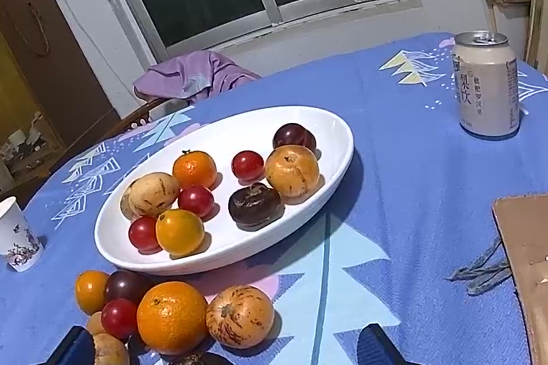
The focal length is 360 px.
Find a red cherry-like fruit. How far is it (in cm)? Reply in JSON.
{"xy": [142, 235], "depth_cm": 30.4}
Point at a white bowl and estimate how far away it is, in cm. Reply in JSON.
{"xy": [252, 129], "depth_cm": 41.3}
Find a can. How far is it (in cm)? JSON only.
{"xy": [482, 56], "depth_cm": 21.8}
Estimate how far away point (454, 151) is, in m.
0.268
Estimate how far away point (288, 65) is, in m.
1.322
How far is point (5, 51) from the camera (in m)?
0.995
